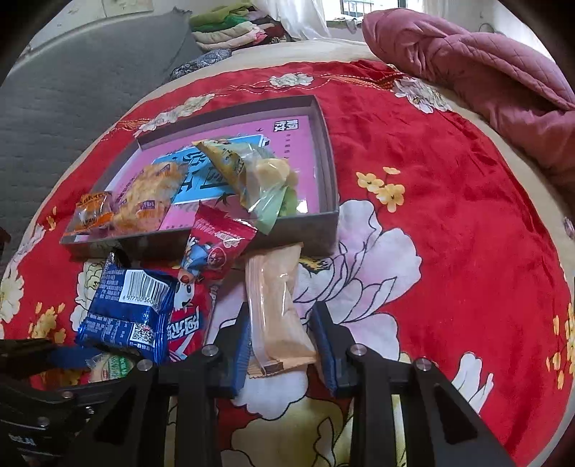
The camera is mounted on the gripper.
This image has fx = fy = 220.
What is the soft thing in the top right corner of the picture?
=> It is a bunched-up piece of mauve fabric, like a blanket.
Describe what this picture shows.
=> A black gripper reaches toward an orange-pink packet on a red floral bedspread, beside a grey box holding several packets and with more packets lying at the left.
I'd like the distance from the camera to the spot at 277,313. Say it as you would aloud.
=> Ten centimetres
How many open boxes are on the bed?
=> There is one open box on the bed.
